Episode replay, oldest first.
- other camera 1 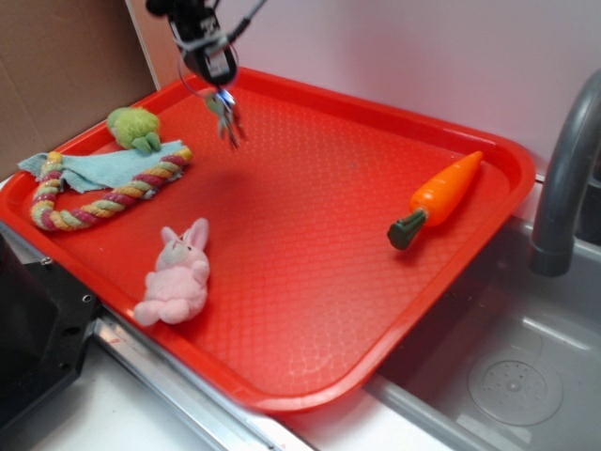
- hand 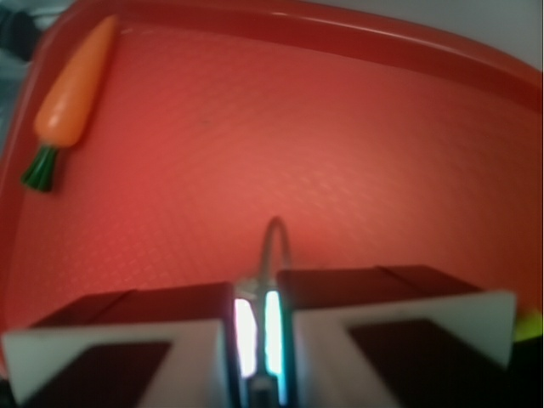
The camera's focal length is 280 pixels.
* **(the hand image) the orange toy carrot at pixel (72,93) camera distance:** 16.8 cm
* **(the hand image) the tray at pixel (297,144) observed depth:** 15.9 cm
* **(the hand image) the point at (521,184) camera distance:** 13.7 cm
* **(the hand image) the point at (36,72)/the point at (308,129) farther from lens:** The point at (36,72)
